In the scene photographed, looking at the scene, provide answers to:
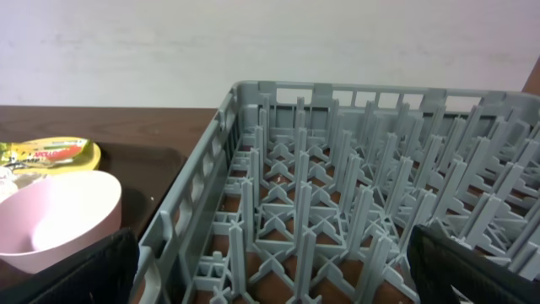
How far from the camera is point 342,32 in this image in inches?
20.97

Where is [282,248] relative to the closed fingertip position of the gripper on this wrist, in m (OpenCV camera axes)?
(0.015, 0.067, 0.189)

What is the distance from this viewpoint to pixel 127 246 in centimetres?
9.0

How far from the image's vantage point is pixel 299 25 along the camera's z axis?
20.82 inches

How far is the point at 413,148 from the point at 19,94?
2.653 feet

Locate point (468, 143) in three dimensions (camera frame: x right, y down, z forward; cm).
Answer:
(34.0, -1.2, 45.8)

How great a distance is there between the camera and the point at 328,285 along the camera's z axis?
10.14 inches

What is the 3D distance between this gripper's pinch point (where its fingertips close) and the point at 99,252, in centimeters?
5.1

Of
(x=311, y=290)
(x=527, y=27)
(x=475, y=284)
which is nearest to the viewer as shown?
(x=475, y=284)

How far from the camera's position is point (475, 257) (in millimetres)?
69

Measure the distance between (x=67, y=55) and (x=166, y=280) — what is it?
22.81 inches

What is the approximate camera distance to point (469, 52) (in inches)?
21.46

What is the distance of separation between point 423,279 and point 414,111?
1.448ft

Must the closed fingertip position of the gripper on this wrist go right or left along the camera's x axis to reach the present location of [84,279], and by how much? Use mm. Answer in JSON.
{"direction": "left", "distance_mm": 47}

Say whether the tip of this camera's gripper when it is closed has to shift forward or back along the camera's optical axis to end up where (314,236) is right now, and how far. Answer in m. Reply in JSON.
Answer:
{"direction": "forward", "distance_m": 0.100}

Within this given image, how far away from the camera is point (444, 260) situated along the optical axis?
0.076 meters

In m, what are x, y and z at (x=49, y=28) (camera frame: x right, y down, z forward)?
(-0.433, -0.243, 0.539)

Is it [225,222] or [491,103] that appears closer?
[225,222]

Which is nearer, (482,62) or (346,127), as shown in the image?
(346,127)

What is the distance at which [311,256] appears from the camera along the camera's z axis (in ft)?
0.680

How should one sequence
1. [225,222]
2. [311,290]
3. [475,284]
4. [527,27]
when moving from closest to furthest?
1. [475,284]
2. [311,290]
3. [225,222]
4. [527,27]

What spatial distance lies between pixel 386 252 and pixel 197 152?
0.183 m

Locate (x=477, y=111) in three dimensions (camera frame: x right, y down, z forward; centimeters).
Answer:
(34.8, -6.6, 44.8)

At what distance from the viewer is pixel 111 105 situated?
0.621 meters

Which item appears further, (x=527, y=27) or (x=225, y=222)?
(x=527, y=27)

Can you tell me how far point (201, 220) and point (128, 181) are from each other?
0.180m

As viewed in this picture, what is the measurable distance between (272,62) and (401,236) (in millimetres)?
414
